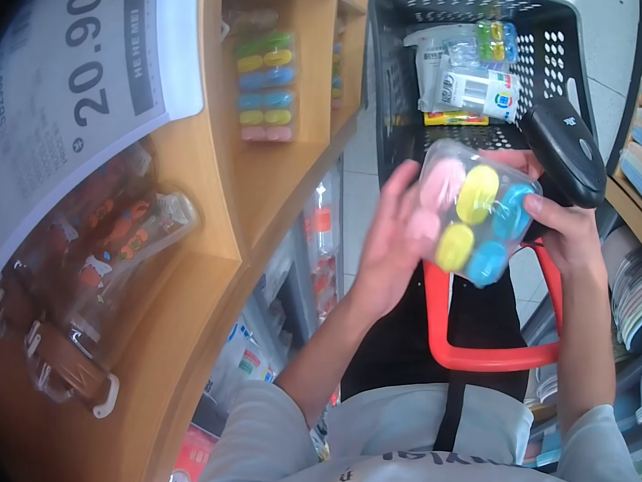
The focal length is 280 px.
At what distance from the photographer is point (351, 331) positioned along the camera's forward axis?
0.984 feet

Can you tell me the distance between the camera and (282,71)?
0.47 meters

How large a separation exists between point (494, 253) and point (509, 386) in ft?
1.08

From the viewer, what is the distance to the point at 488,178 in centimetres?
20.0

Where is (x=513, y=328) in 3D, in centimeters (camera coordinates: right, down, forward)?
(40.5, 18.9, 48.6)

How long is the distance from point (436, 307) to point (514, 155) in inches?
9.95

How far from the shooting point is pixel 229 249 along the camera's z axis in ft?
1.01

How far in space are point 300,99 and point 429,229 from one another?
44.5 cm

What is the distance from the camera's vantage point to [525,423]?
1.135 feet

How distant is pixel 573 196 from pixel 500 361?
0.836 ft

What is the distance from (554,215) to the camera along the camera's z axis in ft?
0.55

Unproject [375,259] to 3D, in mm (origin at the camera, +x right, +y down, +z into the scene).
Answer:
(52, 17, 265)

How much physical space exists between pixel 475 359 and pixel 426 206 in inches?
9.15

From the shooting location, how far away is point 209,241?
1.023 feet

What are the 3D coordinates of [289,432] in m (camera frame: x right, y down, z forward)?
(-0.047, 0.212, 0.266)

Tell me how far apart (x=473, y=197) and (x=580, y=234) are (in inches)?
4.01

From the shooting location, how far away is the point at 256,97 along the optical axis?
49.7 centimetres

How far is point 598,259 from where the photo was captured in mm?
170

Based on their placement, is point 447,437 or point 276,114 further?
point 276,114
